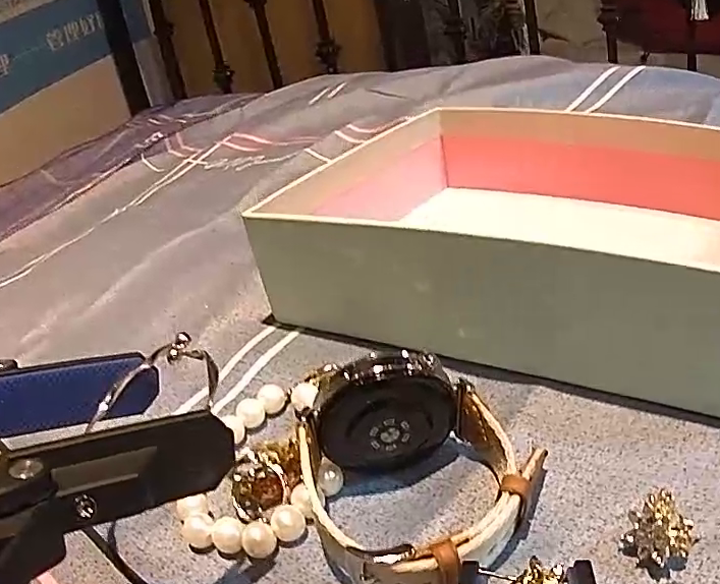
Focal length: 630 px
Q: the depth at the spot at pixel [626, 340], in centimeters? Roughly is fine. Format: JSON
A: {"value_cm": 17}
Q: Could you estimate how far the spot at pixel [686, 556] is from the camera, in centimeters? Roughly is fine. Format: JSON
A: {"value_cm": 12}
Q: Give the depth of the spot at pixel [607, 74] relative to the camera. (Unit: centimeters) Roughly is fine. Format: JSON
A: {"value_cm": 45}
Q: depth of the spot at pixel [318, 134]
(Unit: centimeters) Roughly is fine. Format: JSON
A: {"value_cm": 51}
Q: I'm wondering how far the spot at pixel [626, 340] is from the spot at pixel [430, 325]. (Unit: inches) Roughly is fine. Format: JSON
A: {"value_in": 3}
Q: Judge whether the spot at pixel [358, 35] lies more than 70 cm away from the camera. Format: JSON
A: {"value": true}
